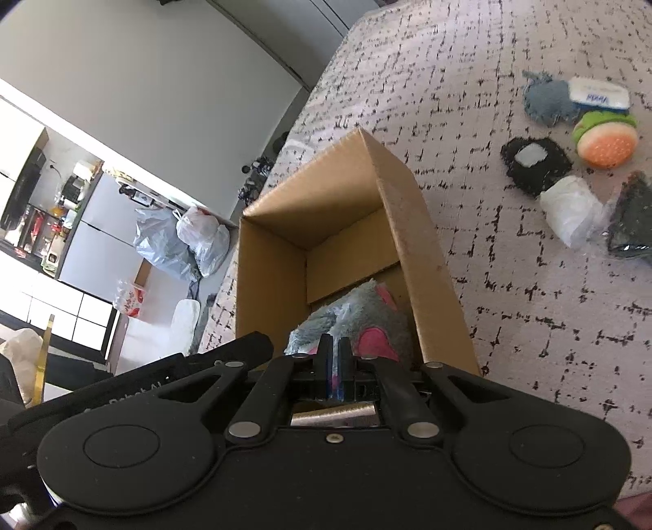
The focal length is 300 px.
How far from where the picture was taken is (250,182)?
133.9 centimetres

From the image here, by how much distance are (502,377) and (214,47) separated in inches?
65.90

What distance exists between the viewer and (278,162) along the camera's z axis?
0.469 metres

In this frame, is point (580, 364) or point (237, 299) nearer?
point (580, 364)

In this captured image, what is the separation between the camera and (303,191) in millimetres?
280

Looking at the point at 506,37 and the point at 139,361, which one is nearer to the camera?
the point at 506,37

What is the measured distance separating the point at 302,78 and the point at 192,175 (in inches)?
34.39

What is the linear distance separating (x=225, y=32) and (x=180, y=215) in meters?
0.994

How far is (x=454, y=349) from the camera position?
0.161 meters

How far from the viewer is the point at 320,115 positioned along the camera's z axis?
45.8 cm

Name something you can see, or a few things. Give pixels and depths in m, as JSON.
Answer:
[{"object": "box", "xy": [424, 252], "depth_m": 0.190}]

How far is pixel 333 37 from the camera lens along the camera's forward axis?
45.45 inches

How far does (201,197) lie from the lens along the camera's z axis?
128.7cm

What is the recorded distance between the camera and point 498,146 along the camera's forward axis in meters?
0.239

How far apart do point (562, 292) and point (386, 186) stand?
0.478 feet

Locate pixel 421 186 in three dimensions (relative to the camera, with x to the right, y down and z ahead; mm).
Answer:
(87, -83, 291)

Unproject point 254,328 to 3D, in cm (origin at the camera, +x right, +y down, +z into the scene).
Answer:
(-6.9, 5.1, 25.2)
